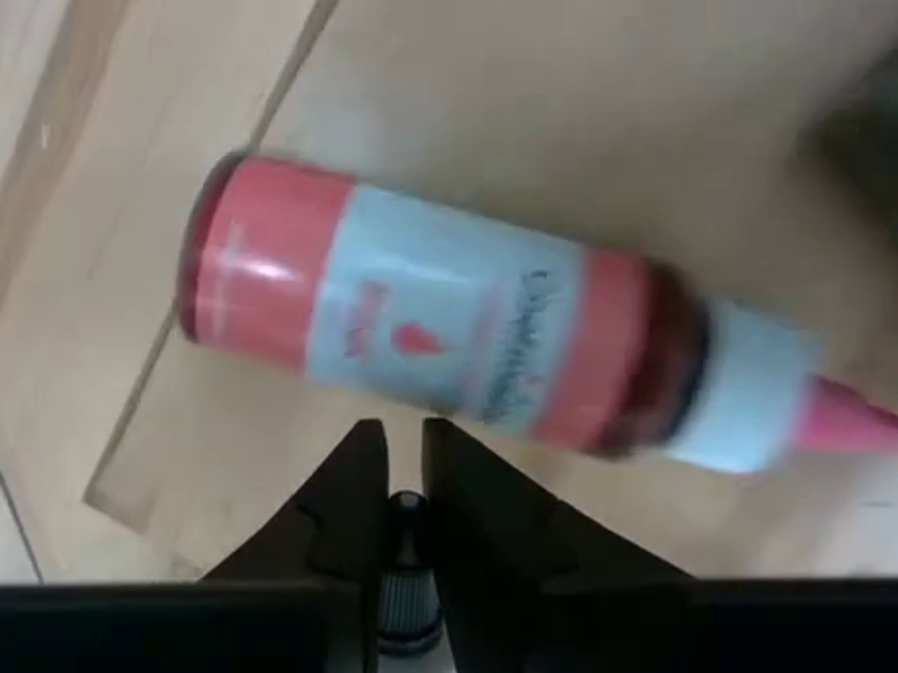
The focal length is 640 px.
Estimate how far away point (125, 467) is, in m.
0.146
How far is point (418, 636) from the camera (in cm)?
9.5
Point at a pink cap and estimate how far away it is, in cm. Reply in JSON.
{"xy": [848, 426], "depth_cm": 10.2}
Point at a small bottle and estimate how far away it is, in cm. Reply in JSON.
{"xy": [512, 328], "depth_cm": 9.6}
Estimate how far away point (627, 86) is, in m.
0.115
